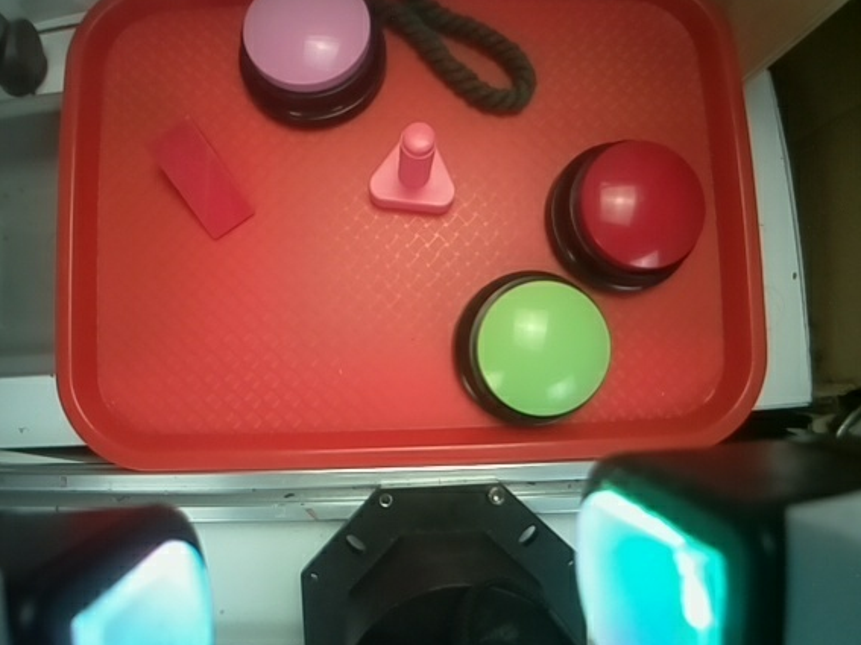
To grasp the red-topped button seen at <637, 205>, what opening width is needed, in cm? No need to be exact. 7 cm
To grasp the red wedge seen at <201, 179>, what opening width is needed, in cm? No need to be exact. 3 cm
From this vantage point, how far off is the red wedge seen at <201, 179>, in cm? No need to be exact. 29 cm
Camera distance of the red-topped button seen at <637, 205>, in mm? 262 mm
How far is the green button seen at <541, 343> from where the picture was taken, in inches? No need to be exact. 10 in
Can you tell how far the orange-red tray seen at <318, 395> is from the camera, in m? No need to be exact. 0.29 m
